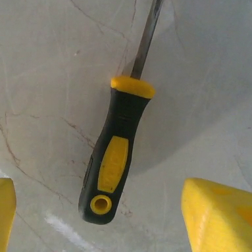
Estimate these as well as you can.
**Question:** How far do the arm's fingertips sit from the yellow-black screwdriver near 116,146?
**Answer:** The gap is 1.8 cm.

